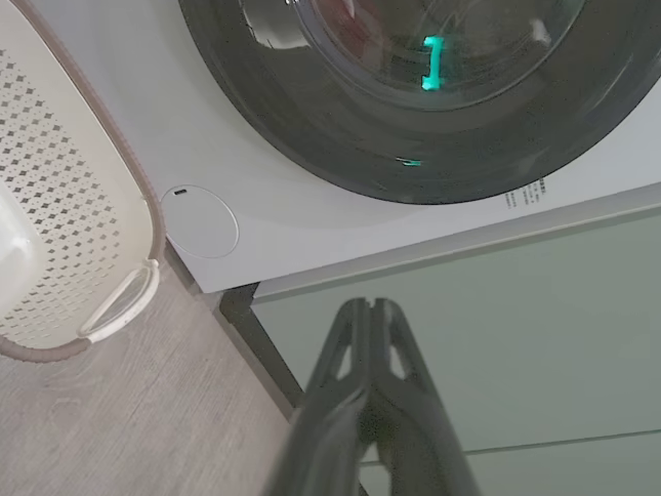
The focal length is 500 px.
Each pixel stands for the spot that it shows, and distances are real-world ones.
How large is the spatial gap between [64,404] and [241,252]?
10.80 inches

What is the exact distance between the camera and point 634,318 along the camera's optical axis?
0.628 meters

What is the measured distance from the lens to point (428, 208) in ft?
1.976

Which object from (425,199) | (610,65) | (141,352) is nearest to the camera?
(610,65)

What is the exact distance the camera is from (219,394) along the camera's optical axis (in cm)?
79.9

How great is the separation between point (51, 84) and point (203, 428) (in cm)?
49.1

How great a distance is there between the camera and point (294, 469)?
69 millimetres

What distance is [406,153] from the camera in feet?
1.757

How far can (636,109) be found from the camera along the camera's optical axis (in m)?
0.482

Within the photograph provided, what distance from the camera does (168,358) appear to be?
0.719 metres

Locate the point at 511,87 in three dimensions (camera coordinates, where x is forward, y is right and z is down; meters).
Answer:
(0.499, 0.186, -0.165)

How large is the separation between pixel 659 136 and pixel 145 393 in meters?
0.678

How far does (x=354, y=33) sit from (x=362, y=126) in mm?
100

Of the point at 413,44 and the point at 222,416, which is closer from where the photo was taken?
the point at 413,44

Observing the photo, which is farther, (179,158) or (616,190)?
(179,158)

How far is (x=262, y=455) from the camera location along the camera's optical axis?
859mm

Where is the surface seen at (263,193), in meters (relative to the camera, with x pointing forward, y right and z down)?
(0.651, -0.083, -0.069)

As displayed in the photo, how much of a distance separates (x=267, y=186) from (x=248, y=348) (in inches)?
14.40

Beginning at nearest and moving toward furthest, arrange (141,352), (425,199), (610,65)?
1. (610,65)
2. (425,199)
3. (141,352)

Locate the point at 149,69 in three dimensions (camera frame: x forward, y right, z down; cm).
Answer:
(59.9, -20.6, -20.5)

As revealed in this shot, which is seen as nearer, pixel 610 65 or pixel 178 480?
pixel 610 65

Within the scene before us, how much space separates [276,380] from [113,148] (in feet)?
1.726

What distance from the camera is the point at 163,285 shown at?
2.444 feet
